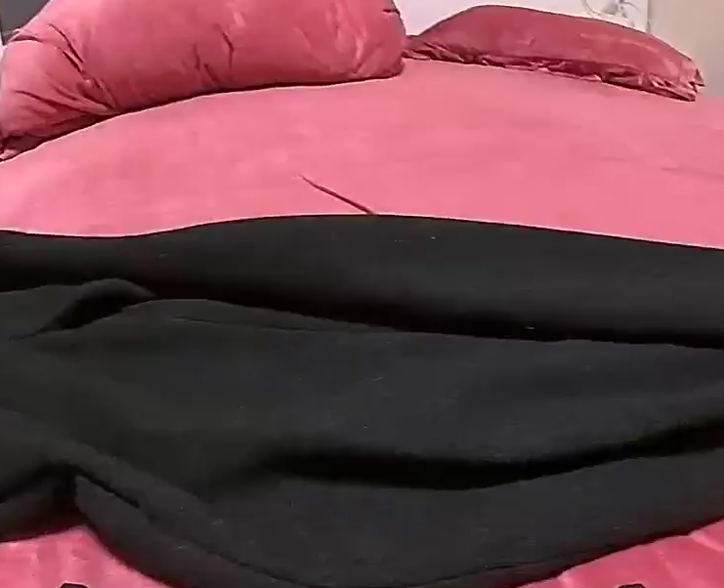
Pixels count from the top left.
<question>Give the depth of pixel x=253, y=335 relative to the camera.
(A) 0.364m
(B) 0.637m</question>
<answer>(A) 0.364m</answer>
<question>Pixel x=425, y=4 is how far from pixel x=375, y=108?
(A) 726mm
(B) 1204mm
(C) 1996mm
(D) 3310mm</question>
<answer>(B) 1204mm</answer>
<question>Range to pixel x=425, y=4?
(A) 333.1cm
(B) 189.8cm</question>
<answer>(B) 189.8cm</answer>
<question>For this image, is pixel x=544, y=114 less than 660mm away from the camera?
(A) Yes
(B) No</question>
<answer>(B) No</answer>
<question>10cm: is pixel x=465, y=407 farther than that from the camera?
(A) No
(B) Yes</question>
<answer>(B) Yes</answer>
